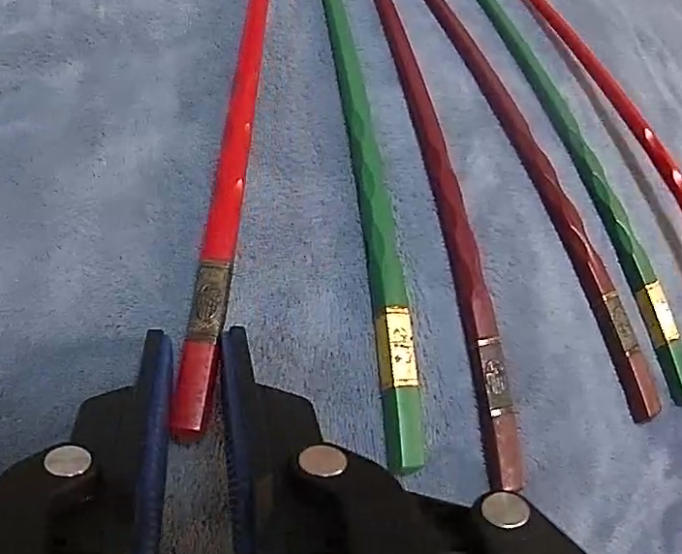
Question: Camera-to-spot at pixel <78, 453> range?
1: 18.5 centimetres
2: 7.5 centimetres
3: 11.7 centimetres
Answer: 2: 7.5 centimetres

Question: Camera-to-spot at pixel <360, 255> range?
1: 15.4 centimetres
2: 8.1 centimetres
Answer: 1: 15.4 centimetres

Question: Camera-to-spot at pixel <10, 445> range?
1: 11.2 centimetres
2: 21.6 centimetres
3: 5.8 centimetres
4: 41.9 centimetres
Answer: 1: 11.2 centimetres

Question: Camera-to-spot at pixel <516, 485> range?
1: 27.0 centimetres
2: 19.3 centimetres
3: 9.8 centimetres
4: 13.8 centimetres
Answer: 4: 13.8 centimetres

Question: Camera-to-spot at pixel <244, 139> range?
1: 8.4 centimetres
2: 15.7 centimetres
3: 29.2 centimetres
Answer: 2: 15.7 centimetres

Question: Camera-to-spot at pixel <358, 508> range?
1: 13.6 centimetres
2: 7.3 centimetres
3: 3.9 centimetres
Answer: 2: 7.3 centimetres

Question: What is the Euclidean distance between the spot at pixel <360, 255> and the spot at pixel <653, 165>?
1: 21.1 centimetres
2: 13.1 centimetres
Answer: 2: 13.1 centimetres

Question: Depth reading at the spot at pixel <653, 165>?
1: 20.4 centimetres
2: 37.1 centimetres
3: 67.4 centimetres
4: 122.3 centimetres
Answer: 1: 20.4 centimetres

